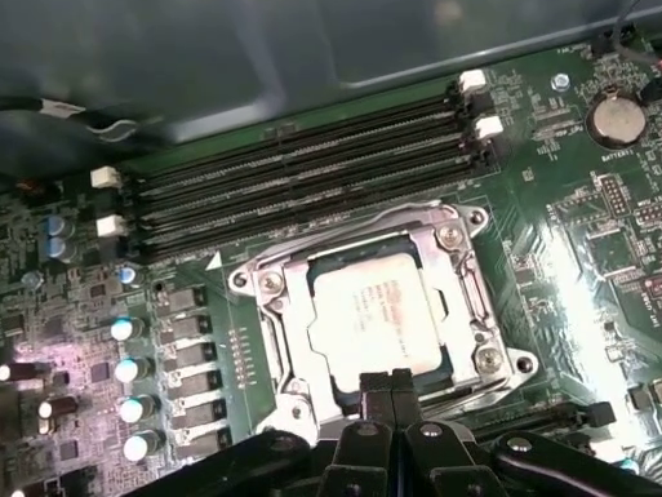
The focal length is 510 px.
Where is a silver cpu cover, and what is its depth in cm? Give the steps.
Pixel: (382, 293)
Opposite edges: (264, 343), (488, 296)
Size in pixels = √((488 - 264)² + (343 - 296)²) = 229 px
Physical size ≈ 8.3 cm
Distance = focal length · physical size / size in pixels = 510 · 8.3 / 229 = 18.5 cm
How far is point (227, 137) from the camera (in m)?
0.214
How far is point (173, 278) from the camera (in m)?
0.199
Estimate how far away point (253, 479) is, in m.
0.094
